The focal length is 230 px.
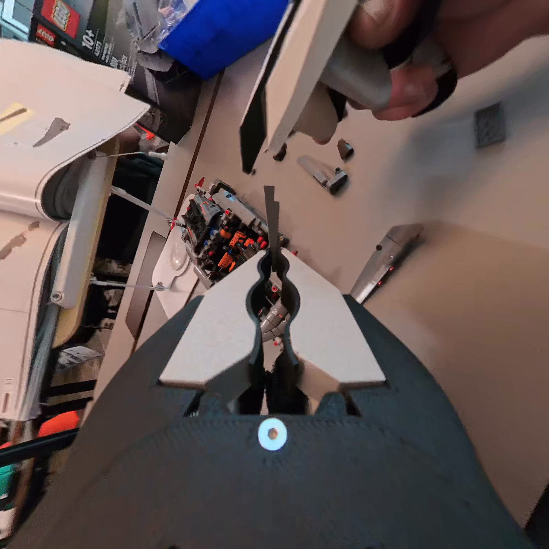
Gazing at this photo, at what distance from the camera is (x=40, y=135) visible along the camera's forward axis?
0.957ft

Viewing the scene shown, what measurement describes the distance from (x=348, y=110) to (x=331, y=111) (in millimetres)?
147

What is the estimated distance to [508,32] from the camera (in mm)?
133

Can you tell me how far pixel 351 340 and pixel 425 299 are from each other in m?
0.151

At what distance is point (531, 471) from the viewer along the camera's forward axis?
0.140 metres

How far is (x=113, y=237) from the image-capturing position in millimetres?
1062

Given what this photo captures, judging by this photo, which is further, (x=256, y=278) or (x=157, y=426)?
(x=256, y=278)

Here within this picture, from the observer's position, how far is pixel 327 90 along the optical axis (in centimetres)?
14.8

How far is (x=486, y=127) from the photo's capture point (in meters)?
0.181

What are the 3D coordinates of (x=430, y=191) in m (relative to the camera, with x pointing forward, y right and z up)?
(0.200, 0.136, 0.072)

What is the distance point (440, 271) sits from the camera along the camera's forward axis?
186 mm

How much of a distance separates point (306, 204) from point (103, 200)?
284mm

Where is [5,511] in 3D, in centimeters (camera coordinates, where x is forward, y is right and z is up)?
(169.2, -197.9, -174.0)

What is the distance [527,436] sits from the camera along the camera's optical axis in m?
0.143

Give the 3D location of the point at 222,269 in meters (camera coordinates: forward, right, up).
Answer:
(0.327, -0.075, 0.008)

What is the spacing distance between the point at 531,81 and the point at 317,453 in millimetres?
282

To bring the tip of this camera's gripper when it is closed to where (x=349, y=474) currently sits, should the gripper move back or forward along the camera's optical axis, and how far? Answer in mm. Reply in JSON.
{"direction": "back", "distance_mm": 108}

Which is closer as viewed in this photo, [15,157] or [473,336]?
[473,336]

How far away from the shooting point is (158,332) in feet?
0.256

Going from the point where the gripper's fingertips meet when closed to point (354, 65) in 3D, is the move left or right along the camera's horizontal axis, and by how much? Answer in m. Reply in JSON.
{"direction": "right", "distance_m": 0.037}

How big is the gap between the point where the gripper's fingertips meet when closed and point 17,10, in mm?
1507

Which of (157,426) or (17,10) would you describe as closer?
(157,426)

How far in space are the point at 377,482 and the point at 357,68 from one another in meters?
0.152

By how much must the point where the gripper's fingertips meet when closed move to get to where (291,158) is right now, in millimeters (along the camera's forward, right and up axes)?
(162, 23, 142)

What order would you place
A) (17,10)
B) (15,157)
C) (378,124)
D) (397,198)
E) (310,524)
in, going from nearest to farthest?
1. (310,524)
2. (397,198)
3. (378,124)
4. (15,157)
5. (17,10)

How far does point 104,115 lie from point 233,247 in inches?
10.05

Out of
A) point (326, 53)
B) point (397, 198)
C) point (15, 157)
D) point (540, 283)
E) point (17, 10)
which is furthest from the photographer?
point (17, 10)
